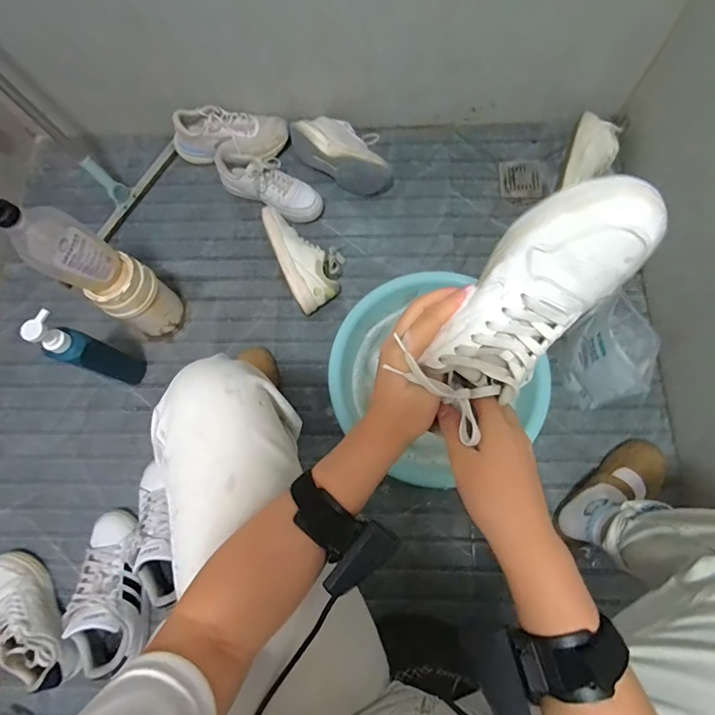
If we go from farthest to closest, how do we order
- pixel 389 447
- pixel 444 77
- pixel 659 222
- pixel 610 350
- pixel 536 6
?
pixel 444 77
pixel 536 6
pixel 610 350
pixel 389 447
pixel 659 222

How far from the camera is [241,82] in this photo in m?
0.88

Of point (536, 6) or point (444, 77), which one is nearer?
point (536, 6)

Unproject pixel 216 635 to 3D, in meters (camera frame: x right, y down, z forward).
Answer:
(-0.104, 0.204, 0.310)

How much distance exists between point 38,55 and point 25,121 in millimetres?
235

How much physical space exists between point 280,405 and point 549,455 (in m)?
0.53

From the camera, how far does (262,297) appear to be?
889 millimetres

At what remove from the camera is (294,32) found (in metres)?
0.80

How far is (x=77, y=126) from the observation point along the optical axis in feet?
2.93

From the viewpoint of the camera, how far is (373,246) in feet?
2.92

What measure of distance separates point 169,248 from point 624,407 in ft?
3.13

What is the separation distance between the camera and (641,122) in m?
0.85

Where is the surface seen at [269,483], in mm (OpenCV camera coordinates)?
(-80, 114, 384)

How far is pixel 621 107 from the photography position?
87.6cm

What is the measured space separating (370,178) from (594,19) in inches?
18.96

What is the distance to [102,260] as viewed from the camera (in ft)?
2.22

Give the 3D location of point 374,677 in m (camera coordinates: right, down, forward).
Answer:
(0.016, 0.314, 0.414)

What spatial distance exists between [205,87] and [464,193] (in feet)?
1.90

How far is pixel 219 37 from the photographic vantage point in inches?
31.18

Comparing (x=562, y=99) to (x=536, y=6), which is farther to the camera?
(x=562, y=99)

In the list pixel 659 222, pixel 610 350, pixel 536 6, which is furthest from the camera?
pixel 536 6

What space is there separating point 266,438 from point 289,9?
0.80 meters

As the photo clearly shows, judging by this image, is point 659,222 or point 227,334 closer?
point 659,222
